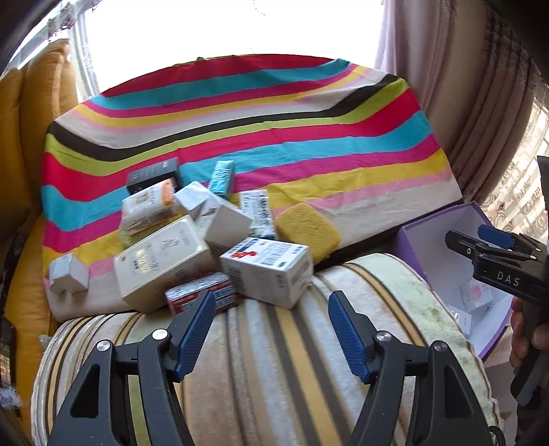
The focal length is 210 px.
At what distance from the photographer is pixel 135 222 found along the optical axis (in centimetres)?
21.4

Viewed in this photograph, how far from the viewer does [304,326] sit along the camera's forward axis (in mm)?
145

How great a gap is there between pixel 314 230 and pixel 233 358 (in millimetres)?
148

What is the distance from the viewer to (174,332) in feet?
0.24

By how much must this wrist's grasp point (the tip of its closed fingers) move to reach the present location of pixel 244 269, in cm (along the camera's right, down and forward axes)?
(-2.1, -0.8, 4.0)

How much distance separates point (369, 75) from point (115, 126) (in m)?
0.71

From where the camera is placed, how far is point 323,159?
0.34 metres

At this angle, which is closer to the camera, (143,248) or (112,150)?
(143,248)

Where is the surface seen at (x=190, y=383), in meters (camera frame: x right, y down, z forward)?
(-0.054, 0.099, 0.112)

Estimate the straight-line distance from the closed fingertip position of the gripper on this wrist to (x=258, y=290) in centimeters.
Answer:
4.5

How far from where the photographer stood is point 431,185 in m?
0.33

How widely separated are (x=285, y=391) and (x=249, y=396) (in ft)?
0.07

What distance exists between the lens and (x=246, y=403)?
0.324 feet

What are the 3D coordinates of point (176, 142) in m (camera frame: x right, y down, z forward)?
(-0.198, -0.201, 0.382)

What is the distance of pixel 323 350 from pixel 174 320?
0.10 meters

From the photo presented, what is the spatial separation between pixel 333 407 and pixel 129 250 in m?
0.21

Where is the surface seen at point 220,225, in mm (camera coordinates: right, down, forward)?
(-48, -11, 199)

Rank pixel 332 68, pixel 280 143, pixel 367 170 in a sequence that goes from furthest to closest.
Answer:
pixel 332 68, pixel 280 143, pixel 367 170

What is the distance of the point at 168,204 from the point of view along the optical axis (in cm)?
22.3

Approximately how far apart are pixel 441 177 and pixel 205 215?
1.593 ft

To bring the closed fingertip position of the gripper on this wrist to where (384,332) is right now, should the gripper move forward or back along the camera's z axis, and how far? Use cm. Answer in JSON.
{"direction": "back", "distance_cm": 5.8}

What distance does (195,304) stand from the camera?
96 millimetres

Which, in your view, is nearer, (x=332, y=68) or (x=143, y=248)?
(x=143, y=248)

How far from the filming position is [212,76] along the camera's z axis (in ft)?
1.54

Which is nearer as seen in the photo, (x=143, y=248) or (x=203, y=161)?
(x=143, y=248)

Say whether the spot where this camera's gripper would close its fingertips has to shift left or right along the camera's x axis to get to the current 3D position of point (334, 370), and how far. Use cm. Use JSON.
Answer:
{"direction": "right", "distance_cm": 4.0}

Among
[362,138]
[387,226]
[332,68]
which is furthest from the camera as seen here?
[332,68]
